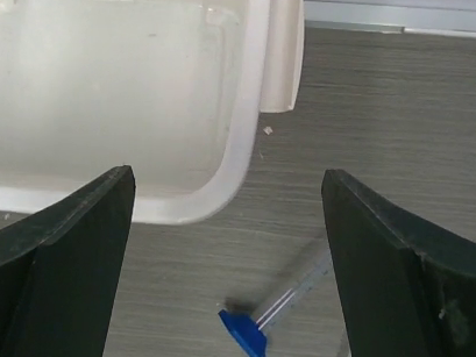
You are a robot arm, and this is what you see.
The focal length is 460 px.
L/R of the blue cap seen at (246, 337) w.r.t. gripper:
Right
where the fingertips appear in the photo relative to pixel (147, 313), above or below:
Above
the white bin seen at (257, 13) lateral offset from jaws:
0.016 m right
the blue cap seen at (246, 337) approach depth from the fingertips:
0.023 m
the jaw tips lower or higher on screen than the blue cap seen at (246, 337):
Higher
